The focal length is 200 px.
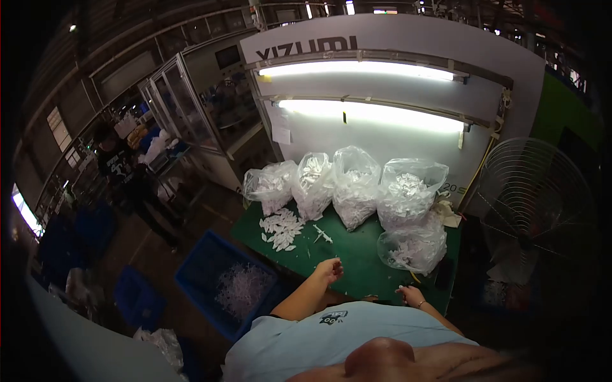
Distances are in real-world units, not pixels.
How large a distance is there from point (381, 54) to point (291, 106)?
1.726ft

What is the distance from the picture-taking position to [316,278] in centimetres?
53.3

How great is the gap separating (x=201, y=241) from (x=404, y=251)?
1610 mm

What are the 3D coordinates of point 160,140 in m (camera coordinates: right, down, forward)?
(-2.369, -0.729, 2.313)

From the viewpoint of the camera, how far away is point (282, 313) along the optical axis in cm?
43.9

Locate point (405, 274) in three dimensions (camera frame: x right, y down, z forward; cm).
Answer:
(40.5, 38.1, 72.0)

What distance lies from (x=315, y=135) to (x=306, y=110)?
0.496ft

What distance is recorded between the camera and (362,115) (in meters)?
0.803

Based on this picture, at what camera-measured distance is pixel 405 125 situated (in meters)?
0.796

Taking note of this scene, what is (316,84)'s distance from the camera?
2.542 feet

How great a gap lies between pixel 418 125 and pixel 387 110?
0.175 m

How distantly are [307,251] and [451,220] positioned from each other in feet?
2.443

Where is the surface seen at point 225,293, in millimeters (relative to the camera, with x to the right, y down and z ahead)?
(-820, 1008, 1528)

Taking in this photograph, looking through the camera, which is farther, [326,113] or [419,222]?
[326,113]

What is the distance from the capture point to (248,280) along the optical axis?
1.284 meters

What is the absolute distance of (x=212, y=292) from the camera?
150.9 cm

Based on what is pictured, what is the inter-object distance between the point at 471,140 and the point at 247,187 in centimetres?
115.5

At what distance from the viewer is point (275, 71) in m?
0.814

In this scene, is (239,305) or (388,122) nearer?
(388,122)

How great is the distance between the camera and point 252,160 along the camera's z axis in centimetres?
200.7
